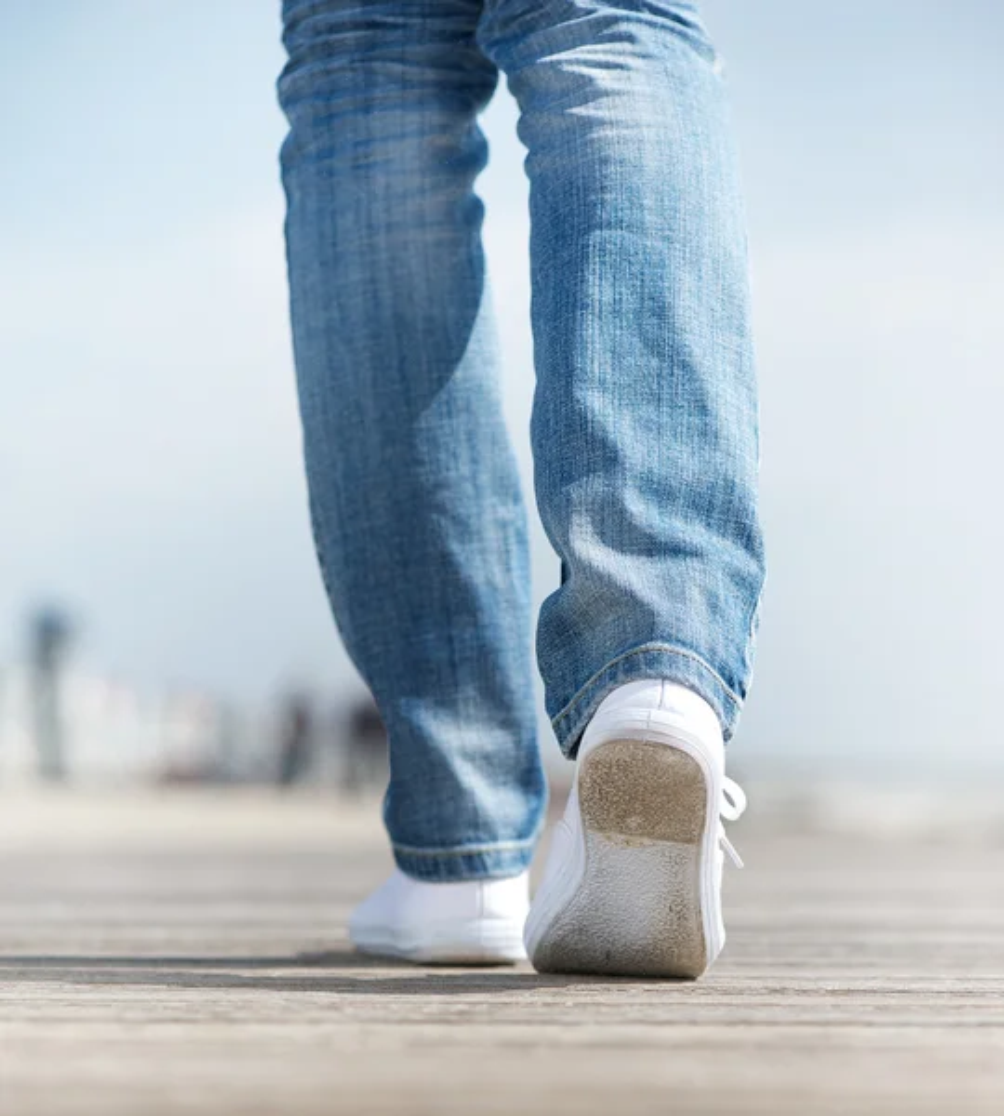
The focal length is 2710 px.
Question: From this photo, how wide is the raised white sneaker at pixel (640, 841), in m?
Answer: 0.11

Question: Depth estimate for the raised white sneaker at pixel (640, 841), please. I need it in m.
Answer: 1.59

